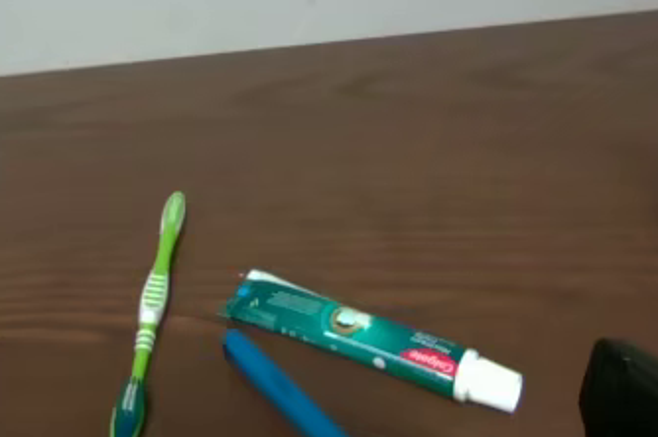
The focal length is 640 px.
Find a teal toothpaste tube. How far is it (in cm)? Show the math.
Pixel: (272, 304)
Edges: (237, 291), (518, 393)
Size in the image = √((518 − 237)² + (393 − 291)²) = 299 px
Physical size ≈ 13.9 cm
Distance = focal length × physical size ÷ size in the image = 640 × 13.9 ÷ 299 = 29.8 cm
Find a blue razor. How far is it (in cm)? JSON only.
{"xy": [243, 353], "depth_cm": 29.2}
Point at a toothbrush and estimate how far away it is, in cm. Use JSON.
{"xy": [129, 410], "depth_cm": 27.5}
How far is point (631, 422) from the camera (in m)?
0.08
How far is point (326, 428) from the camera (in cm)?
24.9
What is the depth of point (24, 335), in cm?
33.1
